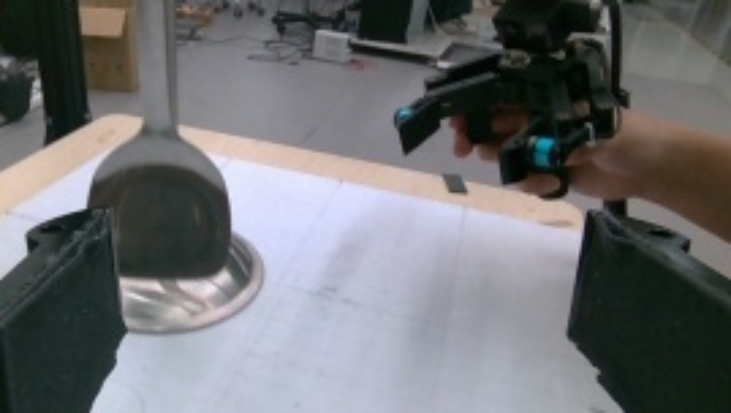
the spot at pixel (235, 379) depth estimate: 35.8cm
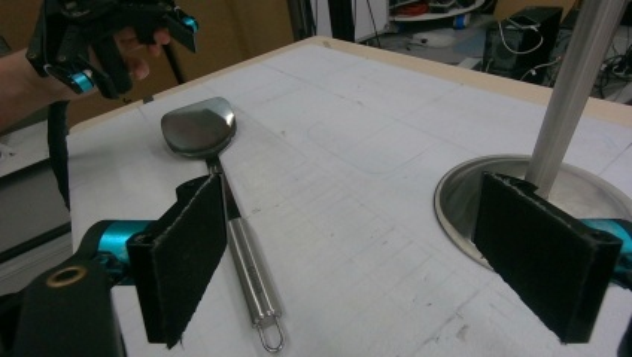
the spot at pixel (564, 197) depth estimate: 25.7cm
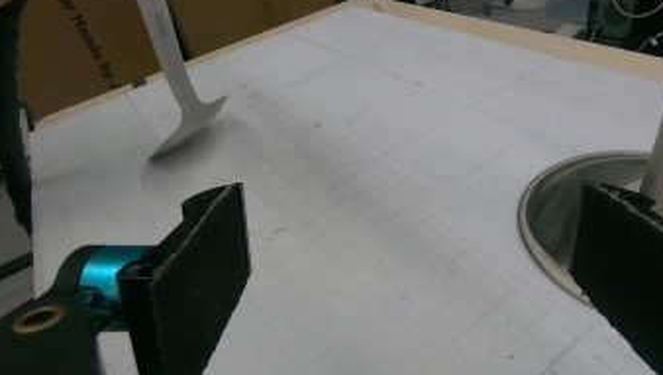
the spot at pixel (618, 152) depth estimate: 29.0cm
